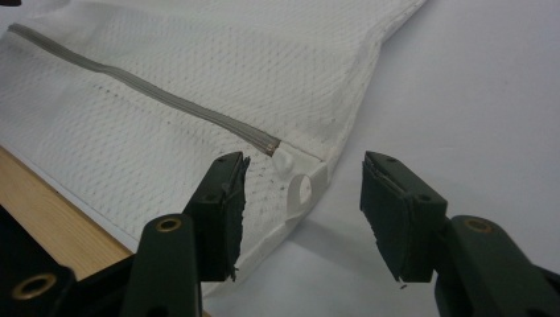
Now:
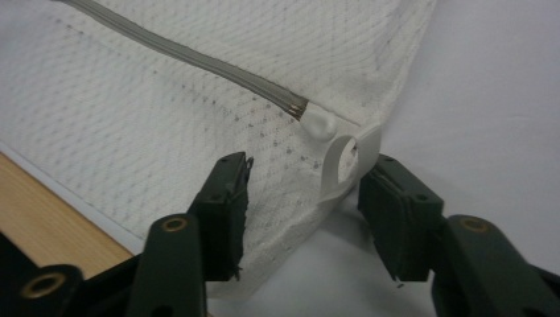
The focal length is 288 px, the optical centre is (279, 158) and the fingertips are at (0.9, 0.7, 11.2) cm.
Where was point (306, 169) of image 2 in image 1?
[276, 193]
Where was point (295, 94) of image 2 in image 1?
[270, 136]
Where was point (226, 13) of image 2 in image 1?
[224, 76]
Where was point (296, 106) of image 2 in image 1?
[272, 145]
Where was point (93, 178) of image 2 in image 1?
[119, 205]
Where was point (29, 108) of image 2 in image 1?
[76, 154]
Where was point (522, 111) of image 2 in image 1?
[451, 142]
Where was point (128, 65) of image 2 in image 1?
[149, 118]
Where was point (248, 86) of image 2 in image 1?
[236, 131]
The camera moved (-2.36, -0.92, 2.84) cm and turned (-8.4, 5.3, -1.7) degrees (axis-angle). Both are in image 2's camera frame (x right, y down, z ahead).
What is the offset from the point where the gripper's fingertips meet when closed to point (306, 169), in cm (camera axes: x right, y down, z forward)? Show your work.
In image 1: (276, 193)
Lens distortion: small
With the camera's turn undone = (276, 193) rotated by (8.4, -5.3, 1.7) degrees = (249, 150)
Shift in x = 249 − 306 = -57 px
Pixels from centre = 249 − 279 = -30 px
Depth = (focal length × move right − pixels from centre × move ahead) / shift = (288 × (-2.36) − (-30) × 2.84) / (-57) = (-679.68 − (-85.2)) / (-57) = -594.48 / (-57) = 10.4 cm
Right of the camera = (x − centre x) × depth / focal length = (306 − 279) × 10.4 / 288 = 1.0 cm
Down from the camera = (y − centre y) × depth / focal length = (169 − 158) × 10.4 / 288 = 0.4 cm
Offset = (right, down, depth) − fingertips = (1.0, 0.4, 10.4) − (0.9, 0.7, 11.2) = (0.1, -0.3, -0.8) cm
Between the fingers? yes
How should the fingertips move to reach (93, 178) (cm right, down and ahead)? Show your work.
In image 1: (119, 205)
Lens distortion: small
With the camera's turn undone = (119, 205) rotated by (8.4, -5.3, 1.7) degrees = (84, 158)
Shift in y = 158 − 178 = -20 px
Pixels from centre = 158 − 158 = 0 px
Depth = (focal length × move down − pixels from centre × move ahead) / shift = (288 × (-0.92) − 0 × 2.84) / (-20) = (-264.96 − 0) / (-20) = -264.96 / (-20) = 13.2 cm
Right of the camera = (x − centre x) × depth / focal length = (93 − 279) × 13.2 / 288 = -8.5 cm
Down from the camera = (y − centre y) × depth / focal length = (178 − 158) × 13.2 / 288 = 0.9 cm
Offset = (right, down, depth) − fingertips = (-8.5, 0.9, 13.2) − (0.9, 0.7, 11.2) = (-9.4, 0.2, 2.0) cm
Between the fingers? no
